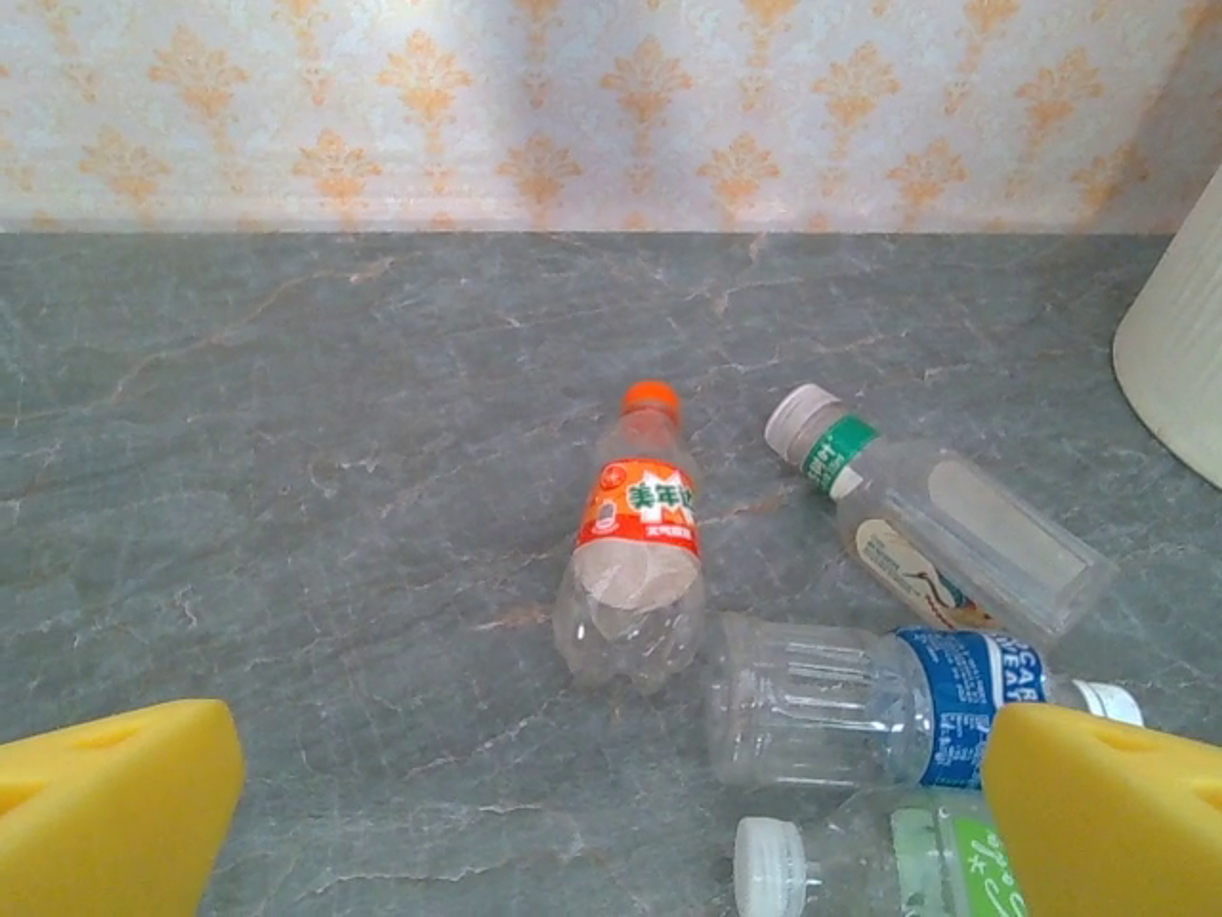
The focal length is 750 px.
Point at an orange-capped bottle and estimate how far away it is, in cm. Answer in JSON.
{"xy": [631, 602], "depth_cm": 29.4}
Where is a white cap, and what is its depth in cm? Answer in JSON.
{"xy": [770, 858], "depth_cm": 24.5}
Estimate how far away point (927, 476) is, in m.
0.34
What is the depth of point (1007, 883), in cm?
22.9
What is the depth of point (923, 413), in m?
0.44
